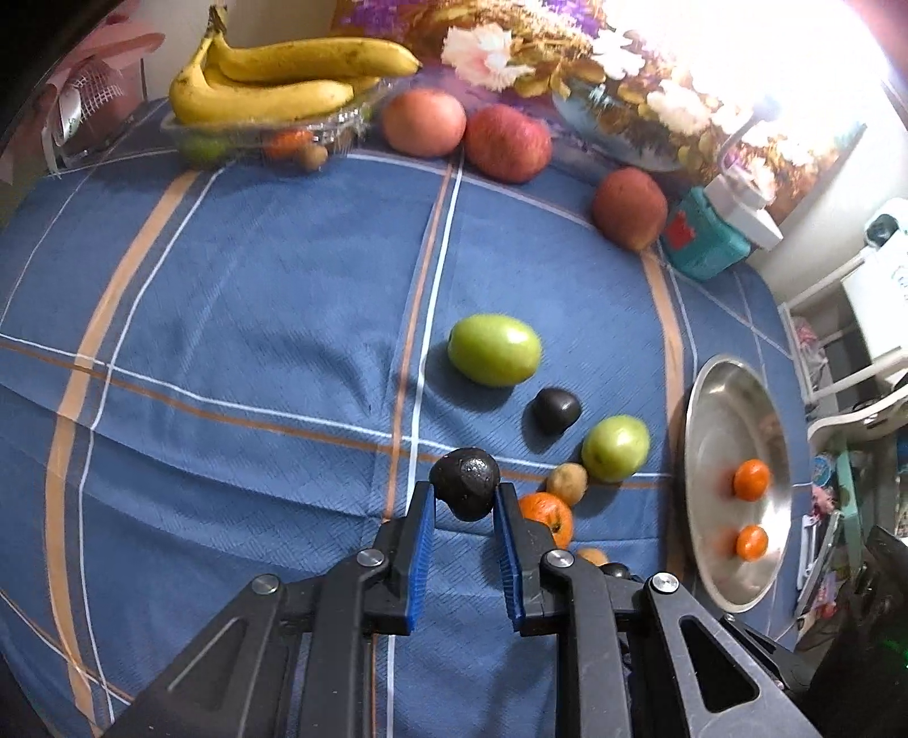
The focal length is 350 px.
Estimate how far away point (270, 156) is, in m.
0.20
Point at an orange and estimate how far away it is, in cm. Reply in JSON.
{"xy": [543, 508], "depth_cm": 16.2}
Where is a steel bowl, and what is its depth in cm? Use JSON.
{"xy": [732, 419], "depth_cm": 27.2}
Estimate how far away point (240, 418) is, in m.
0.15
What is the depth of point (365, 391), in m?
0.18
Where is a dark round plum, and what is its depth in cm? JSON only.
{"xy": [465, 477], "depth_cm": 12.5}
